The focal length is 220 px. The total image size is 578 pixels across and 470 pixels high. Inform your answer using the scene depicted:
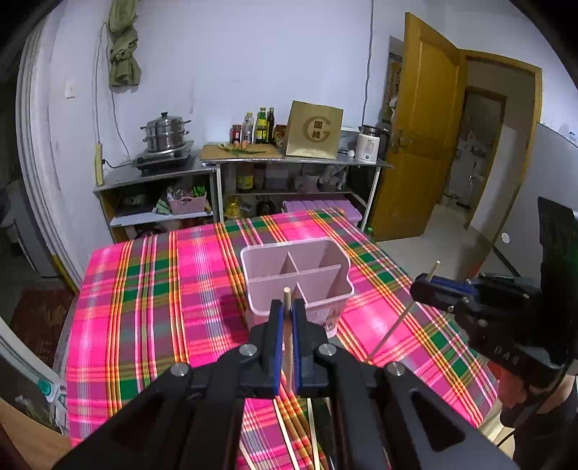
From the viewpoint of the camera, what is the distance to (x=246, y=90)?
3.939ft

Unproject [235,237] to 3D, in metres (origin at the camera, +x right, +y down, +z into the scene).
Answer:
(-0.129, -0.027, 0.563)

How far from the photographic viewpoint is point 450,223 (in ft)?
7.905

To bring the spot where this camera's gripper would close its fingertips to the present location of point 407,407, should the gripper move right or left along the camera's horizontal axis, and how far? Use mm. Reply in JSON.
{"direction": "right", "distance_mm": 36}

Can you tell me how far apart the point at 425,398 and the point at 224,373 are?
0.069 metres

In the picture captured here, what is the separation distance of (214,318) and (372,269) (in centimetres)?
36.7

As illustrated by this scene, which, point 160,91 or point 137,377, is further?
point 160,91

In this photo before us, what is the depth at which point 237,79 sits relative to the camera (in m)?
1.136

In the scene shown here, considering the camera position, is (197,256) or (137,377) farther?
(197,256)

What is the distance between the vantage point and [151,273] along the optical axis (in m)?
0.432

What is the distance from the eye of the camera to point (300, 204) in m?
1.548

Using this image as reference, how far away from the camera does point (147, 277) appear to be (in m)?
0.422

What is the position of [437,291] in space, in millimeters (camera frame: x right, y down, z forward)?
(115, 32, 138)

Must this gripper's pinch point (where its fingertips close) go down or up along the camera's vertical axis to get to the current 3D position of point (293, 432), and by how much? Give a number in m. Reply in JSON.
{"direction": "down", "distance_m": 0.216}

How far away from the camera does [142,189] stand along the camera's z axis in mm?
1119

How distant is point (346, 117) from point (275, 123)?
571 millimetres

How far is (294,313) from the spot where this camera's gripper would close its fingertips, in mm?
25

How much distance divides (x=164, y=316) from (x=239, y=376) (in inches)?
14.19

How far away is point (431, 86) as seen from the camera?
103.1cm

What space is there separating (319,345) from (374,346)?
0.327m

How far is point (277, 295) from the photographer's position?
313 mm

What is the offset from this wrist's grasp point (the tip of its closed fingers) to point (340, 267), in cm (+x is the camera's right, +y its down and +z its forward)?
(8.2, -0.6, 19.6)

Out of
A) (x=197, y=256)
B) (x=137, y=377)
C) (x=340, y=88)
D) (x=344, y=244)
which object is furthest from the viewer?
(x=340, y=88)

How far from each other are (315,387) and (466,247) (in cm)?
283.5

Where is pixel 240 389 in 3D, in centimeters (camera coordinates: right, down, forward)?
(-1.6, 4.9, 6.5)

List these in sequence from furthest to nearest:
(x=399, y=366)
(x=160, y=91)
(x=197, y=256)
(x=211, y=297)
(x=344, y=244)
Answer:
(x=160, y=91) > (x=344, y=244) > (x=197, y=256) > (x=211, y=297) > (x=399, y=366)
